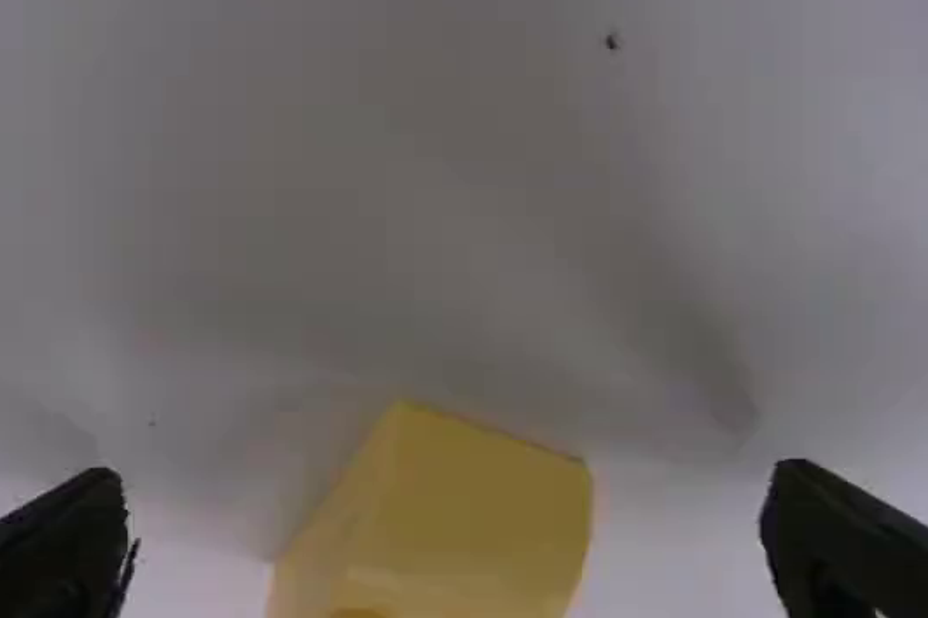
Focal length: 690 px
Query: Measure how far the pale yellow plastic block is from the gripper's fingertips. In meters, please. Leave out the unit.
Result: 0.007
